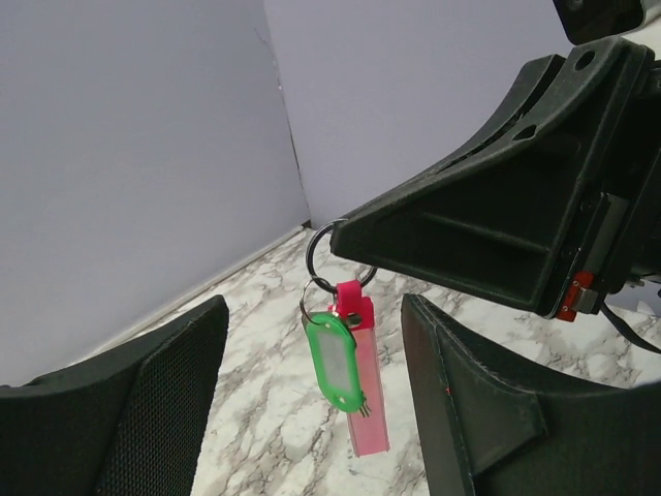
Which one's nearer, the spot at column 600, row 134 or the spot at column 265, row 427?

the spot at column 600, row 134

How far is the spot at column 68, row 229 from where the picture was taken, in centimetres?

approx. 61.1 centimetres

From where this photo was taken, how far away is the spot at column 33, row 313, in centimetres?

approx. 60.1 centimetres

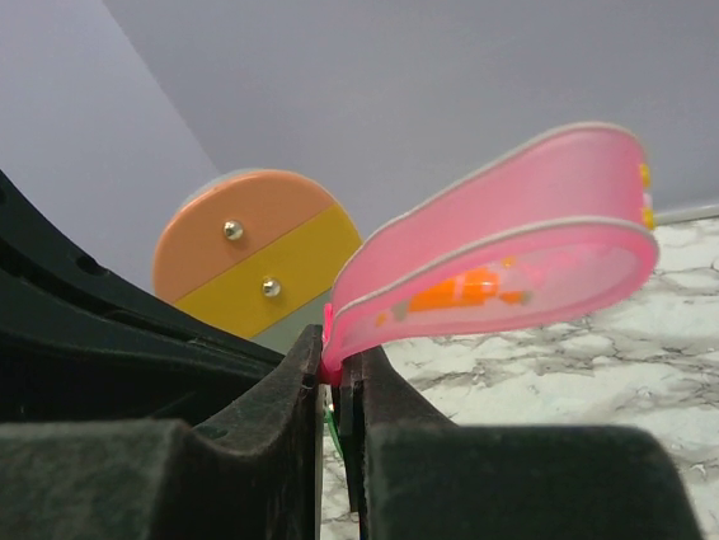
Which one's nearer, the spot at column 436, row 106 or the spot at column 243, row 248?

the spot at column 243, row 248

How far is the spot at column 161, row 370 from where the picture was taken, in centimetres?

approx. 13.6 centimetres

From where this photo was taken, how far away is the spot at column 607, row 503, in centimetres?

approx. 3.1 centimetres

